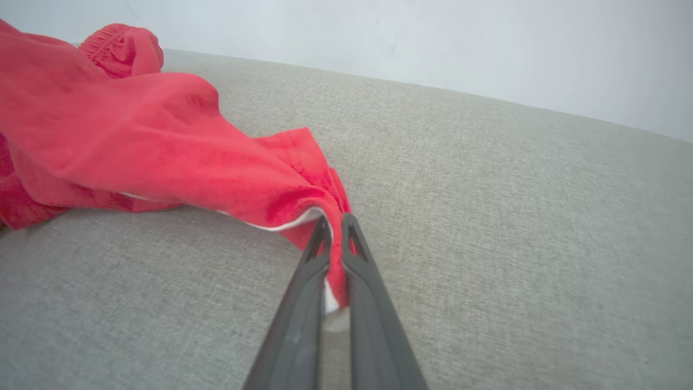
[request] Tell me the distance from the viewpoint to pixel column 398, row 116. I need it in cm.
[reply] 23.4 cm
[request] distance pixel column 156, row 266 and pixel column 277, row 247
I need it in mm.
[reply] 58 mm
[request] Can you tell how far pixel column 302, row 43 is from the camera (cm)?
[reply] 47.3 cm
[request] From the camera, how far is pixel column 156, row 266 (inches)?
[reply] 5.0 in
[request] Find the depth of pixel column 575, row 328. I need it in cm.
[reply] 11.4 cm
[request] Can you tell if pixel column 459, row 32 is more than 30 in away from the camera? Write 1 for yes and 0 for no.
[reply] 0
